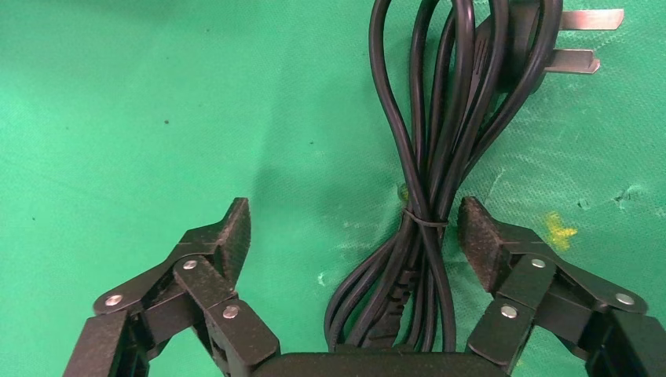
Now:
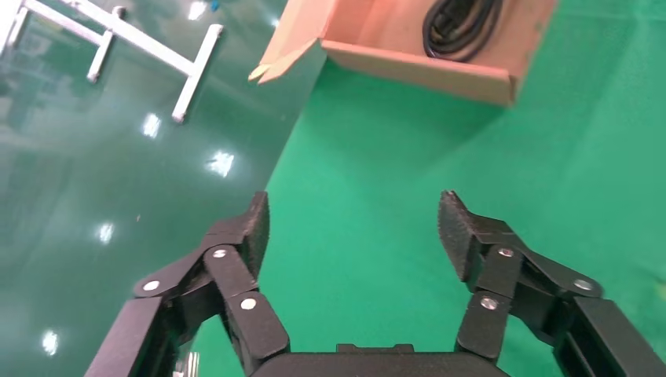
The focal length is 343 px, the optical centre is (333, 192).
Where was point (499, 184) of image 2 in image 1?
[202, 39]
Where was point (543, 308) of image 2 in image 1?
on the gripper
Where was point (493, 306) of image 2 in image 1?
on the gripper
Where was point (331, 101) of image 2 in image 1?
out of view
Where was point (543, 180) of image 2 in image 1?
[251, 22]
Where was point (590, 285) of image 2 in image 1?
on the gripper
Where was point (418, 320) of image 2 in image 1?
[150, 246]
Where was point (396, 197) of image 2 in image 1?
[93, 83]
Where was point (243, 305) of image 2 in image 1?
on the gripper
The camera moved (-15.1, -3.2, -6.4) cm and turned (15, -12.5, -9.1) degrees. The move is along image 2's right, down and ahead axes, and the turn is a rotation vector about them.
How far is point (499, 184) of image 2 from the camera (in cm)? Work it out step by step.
Same point in image 1: (202, 39)
Lens distortion: small
With the camera's turn undone = (202, 39) rotated by (-15, 12.5, 9.1) degrees = (305, 131)
Shift in x = 305 − 499 = -194 px
Pixels from centre = 305 − 333 = -28 px
Depth = (focal length × move right − pixels from centre × move ahead) / shift = (343 × (-15.1) − (-28) × (-6.4)) / (-194) = (-5179.3 − 179.2) / (-194) = -5358.5 / (-194) = 27.6 cm
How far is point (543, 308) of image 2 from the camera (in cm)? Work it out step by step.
Same point in image 1: it moves with the camera, so can't triangulate
Depth ≈ 10.4 cm
